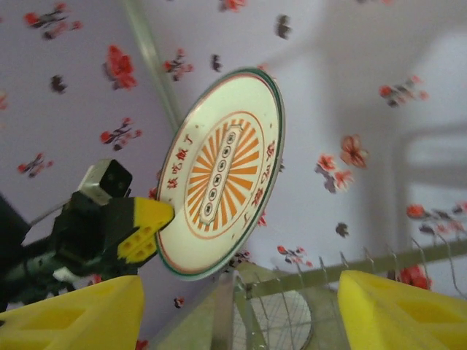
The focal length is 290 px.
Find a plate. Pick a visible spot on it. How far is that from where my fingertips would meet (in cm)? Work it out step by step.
Where the fingertips would meet: pixel (240, 286), depth ≈ 9.3 cm
Plate: pixel (222, 162), depth ≈ 24.5 cm
Ahead = object depth - fingertip depth = 24.5 - 9.3 = 15.2 cm
Right of the fingertips ≈ -1.3 cm
Down from the fingertips ≈ -4.8 cm
Straight-line distance = sqrt(ahead^2 + right^2 + down^2) = sqrt(15.2^2 + (-1.3)^2 + (-4.8)^2) = 16.0 cm
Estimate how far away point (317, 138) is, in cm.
60.6
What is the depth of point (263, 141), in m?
0.204
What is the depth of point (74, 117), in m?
0.701
